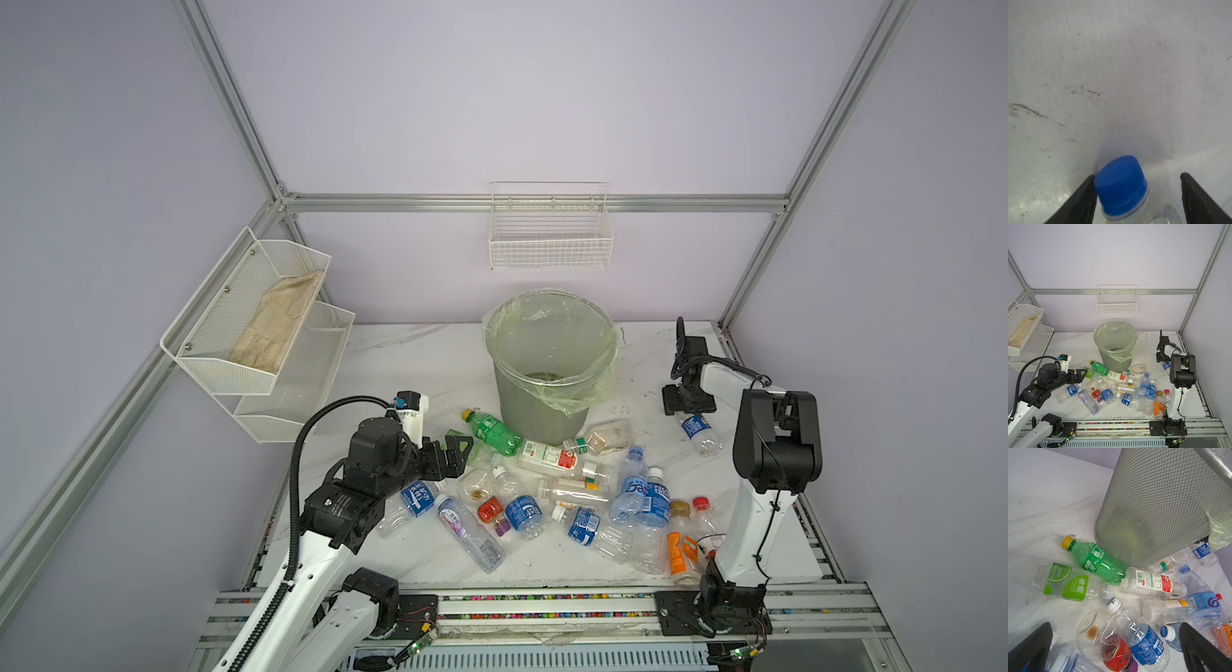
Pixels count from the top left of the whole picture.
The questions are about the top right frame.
Question: Determine whether the blue-capped bottle at (1121, 186) is positioned at a distance of less than 20 cm from the camera. (Y/N)
Answer: Y.

Question: What's the camera's distance to point (1152, 174)? Round it. Tell me briefly.
Answer: The z-distance from the camera to point (1152, 174) is 11 cm.

Question: how far apart point (1185, 164) and the blue-capped bottle at (1121, 186)
Round it. Tell me briefly.
Answer: The direct distance between point (1185, 164) and the blue-capped bottle at (1121, 186) works out to 7 cm.

Question: Compute the norm of the vector from point (1152, 174) to point (1067, 11). Round it. Tell me briefly.
Answer: The direct distance between point (1152, 174) and point (1067, 11) works out to 13 cm.

